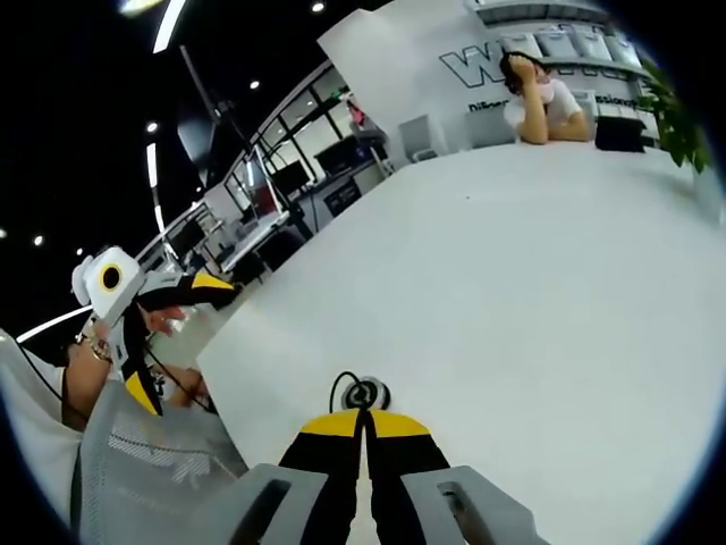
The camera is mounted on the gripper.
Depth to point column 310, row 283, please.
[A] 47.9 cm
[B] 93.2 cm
[A]
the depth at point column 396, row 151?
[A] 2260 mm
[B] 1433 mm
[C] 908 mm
[A]
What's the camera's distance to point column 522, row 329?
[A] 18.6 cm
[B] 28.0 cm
[A]
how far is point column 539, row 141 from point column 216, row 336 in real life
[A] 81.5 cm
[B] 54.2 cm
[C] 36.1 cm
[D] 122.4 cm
[D]
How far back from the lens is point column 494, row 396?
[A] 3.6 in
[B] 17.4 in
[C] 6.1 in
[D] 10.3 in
[C]
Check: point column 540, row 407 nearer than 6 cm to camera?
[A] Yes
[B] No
[B]
